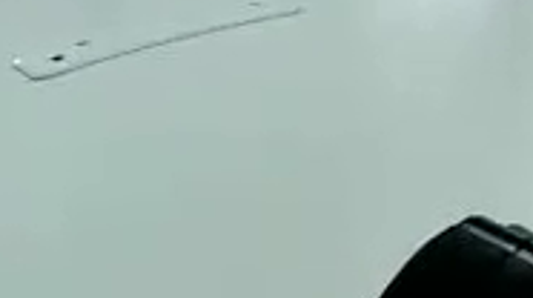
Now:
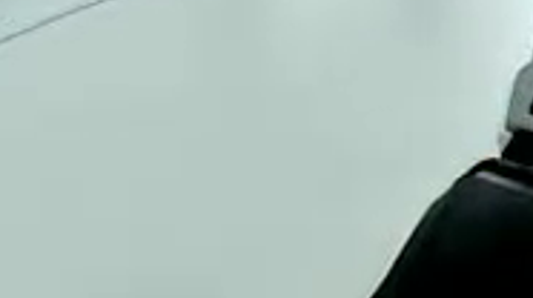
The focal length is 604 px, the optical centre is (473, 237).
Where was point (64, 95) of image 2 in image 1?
[192, 108]
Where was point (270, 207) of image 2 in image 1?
[358, 225]
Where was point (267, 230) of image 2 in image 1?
[354, 242]
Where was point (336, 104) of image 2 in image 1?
[420, 149]
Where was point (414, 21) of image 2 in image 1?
[496, 82]
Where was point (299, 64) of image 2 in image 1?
[393, 111]
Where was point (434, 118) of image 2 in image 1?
[499, 172]
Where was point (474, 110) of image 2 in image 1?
out of view
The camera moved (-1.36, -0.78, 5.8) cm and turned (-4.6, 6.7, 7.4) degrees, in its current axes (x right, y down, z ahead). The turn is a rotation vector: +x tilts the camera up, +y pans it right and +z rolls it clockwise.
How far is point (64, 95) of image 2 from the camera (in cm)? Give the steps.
In image 1: (192, 108)
Lens distortion: too large to triangulate
Depth by eye ≈ 24.7 cm
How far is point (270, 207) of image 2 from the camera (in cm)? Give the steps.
In image 1: (358, 225)
Lens distortion: too large to triangulate
Depth by eye ≈ 21.1 cm
